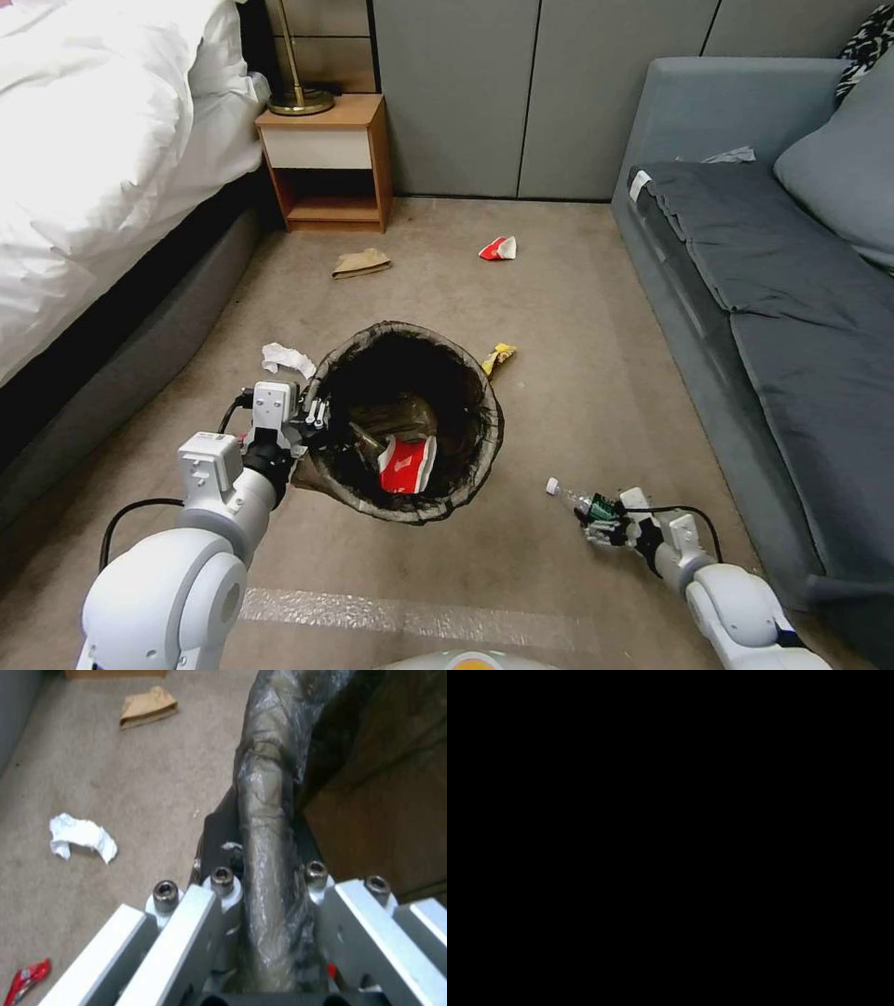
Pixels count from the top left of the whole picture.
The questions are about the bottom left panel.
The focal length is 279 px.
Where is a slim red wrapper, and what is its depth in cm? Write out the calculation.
Position in the image: (27, 981)
Endpoints: (16, 972), (30, 988)
Apparent size = sqrt((30 - 16)^2 + (988 - 972)^2) = 21 px
Actual size: about 3.5 cm
Distance = focal length * actual size / apparent size = 279 * 3.5 / 21 = 46.5 cm
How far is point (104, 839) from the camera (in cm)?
61.2
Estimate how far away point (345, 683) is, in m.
0.135
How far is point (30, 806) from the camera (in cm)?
70.9
